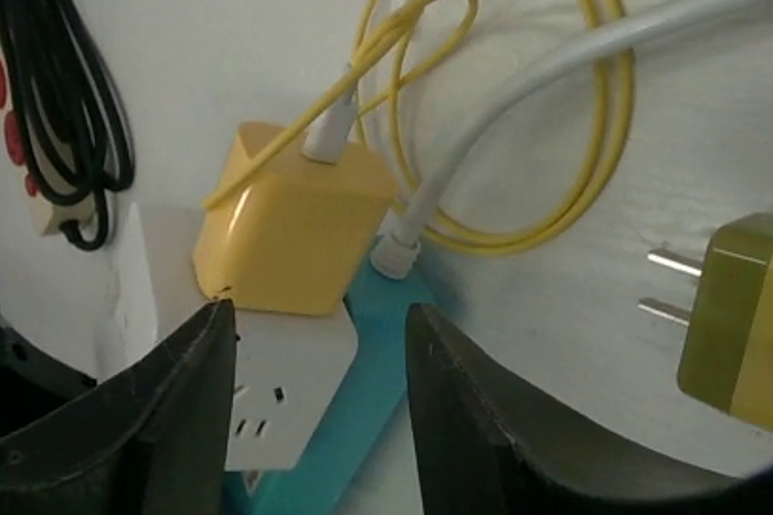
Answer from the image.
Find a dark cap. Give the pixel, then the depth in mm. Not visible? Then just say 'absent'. absent
The white adapter is how far from the camera? Measure in mm. Number only. Not visible? Then just say 'absent'. 214
Estimate the yellow plug at x=288, y=220's real width, not how big it looks in the image. Measure in mm. Number only. Not visible? Then just say 'absent'. 38
